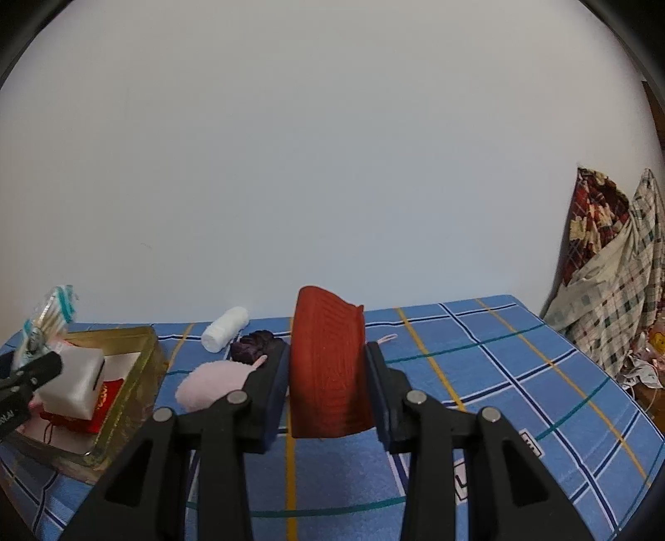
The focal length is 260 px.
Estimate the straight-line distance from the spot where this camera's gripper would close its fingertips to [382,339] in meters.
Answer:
0.186

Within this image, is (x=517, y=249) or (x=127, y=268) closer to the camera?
(x=127, y=268)

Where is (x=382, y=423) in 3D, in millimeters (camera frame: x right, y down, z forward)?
(19, 46, 74)

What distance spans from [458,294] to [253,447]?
1.363 feet

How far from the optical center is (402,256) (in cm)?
35.8

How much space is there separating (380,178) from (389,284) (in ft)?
0.505

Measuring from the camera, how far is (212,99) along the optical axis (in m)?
0.251

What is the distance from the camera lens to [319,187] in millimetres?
313

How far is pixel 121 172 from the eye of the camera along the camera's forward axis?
0.879ft

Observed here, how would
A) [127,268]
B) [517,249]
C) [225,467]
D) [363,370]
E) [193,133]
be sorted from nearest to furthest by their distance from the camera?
[225,467]
[363,370]
[193,133]
[127,268]
[517,249]

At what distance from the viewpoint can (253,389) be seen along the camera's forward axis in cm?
8.3

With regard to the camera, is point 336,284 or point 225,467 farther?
point 336,284

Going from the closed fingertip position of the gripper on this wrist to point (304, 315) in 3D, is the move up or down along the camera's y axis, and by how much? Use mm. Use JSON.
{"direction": "up", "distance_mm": 21}

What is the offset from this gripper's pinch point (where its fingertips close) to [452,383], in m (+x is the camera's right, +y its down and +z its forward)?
(0.131, 0.067, 0.098)

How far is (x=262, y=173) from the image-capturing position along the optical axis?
0.300m

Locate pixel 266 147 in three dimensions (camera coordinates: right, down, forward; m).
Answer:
(-0.076, -0.175, 0.287)

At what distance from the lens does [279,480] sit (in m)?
0.142

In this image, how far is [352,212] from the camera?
329mm

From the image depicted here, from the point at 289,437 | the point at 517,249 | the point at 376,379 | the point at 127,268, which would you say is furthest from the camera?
the point at 517,249

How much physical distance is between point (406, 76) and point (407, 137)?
9.8 centimetres

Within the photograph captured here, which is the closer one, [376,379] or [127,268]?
[376,379]

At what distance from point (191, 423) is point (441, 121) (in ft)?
1.357

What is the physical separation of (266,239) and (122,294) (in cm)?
27.9

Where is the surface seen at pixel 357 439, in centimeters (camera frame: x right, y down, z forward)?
(2.6, 12.6, 17.8)

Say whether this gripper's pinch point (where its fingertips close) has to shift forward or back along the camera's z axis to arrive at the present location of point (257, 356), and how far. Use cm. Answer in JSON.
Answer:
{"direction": "forward", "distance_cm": 12.3}

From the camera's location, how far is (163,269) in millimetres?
330

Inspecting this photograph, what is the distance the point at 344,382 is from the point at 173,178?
34.0 cm
